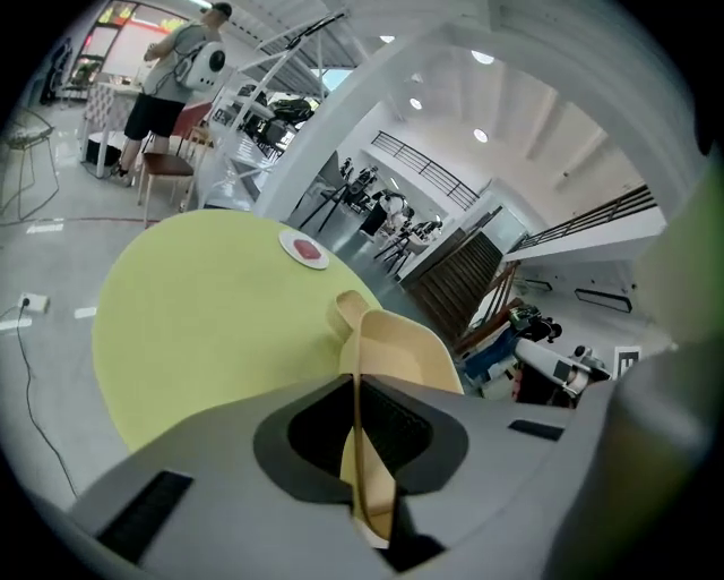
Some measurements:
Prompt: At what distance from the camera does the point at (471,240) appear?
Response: The depth is 166.0 in.

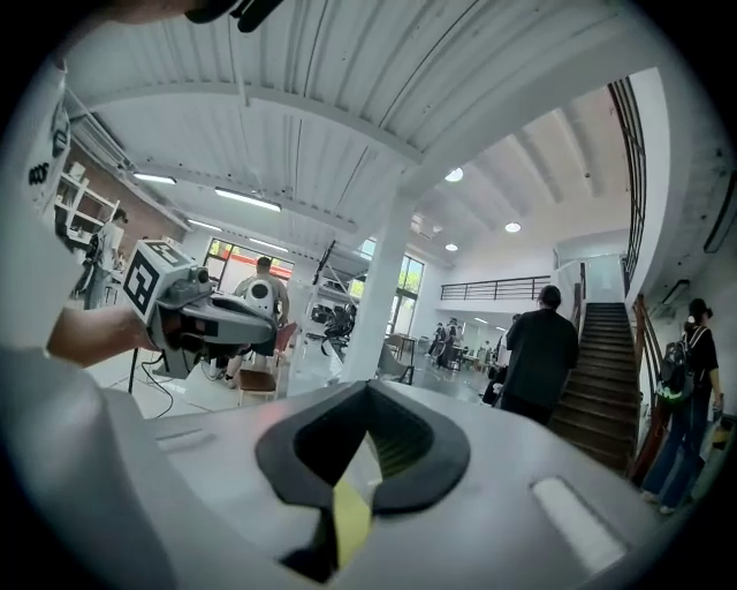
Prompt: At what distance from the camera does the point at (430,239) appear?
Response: The depth is 259.1 in.

